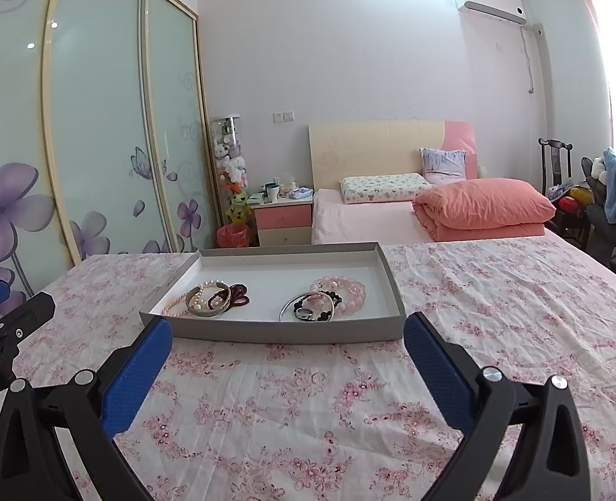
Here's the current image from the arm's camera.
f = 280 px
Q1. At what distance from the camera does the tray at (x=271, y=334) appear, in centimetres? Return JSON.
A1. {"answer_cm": 29.6}

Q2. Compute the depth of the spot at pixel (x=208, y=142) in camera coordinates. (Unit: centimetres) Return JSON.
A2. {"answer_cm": 219.0}

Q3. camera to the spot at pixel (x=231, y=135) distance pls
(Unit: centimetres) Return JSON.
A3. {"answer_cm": 201.4}

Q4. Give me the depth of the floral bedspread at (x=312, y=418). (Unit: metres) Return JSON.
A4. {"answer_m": 0.211}

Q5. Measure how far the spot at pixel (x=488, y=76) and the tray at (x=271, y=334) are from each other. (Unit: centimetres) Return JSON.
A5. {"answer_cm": 288.3}

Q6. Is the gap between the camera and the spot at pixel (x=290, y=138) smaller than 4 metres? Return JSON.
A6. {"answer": true}

